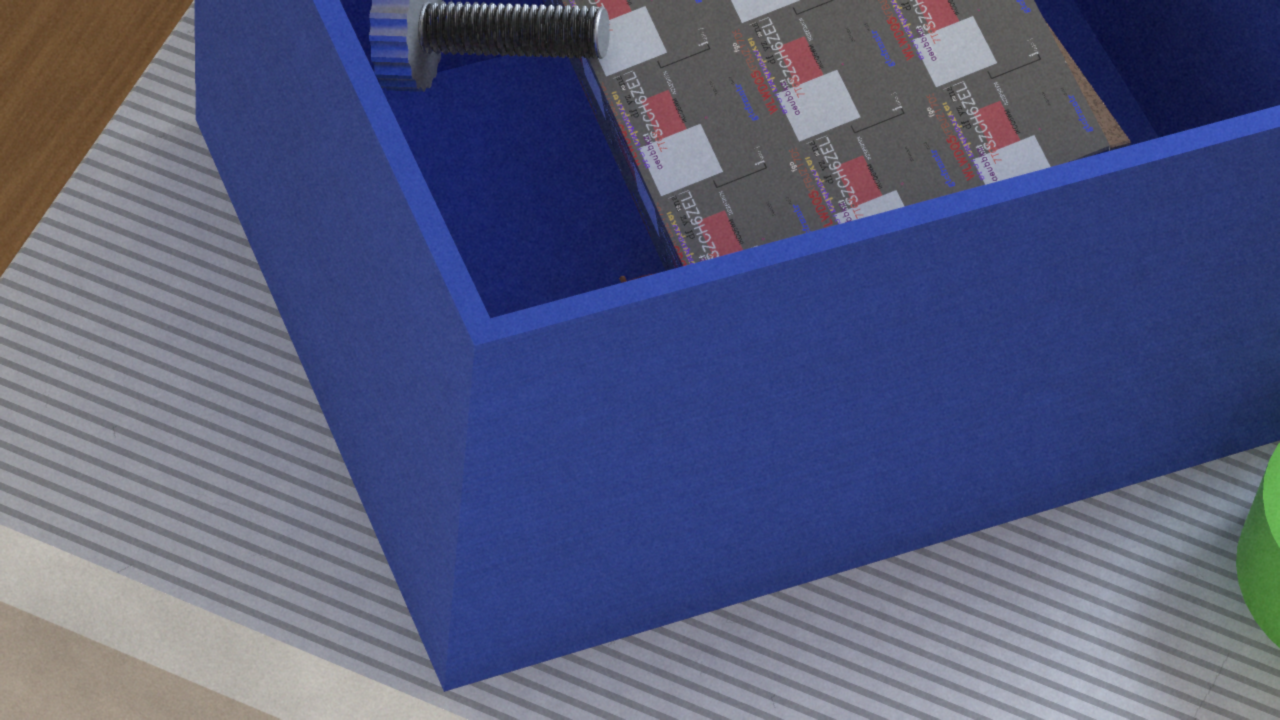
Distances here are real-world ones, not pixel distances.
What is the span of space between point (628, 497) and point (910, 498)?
0.450ft

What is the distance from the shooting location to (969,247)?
130.0 centimetres

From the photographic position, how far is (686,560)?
1396 millimetres

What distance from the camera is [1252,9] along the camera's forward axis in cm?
148.9

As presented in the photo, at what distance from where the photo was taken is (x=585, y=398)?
1279mm

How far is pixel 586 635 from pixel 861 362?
16.5 cm

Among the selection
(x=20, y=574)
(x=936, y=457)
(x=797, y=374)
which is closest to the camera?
(x=20, y=574)

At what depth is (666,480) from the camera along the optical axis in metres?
1.34

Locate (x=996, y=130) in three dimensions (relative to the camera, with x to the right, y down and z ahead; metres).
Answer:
(0.130, -0.084, 1.341)

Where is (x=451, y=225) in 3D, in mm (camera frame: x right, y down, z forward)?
(-79, -56, 1535)

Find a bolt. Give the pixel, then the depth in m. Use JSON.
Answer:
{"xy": [478, 30], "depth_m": 1.360}

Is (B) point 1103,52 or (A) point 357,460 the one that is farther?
(B) point 1103,52

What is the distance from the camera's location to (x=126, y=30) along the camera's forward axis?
2.51m

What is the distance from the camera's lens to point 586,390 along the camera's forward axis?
1.27 meters

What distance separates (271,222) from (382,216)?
7.19 inches

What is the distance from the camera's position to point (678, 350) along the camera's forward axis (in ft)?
4.19

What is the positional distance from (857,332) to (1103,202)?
9.9 cm

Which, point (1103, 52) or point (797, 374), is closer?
point (797, 374)
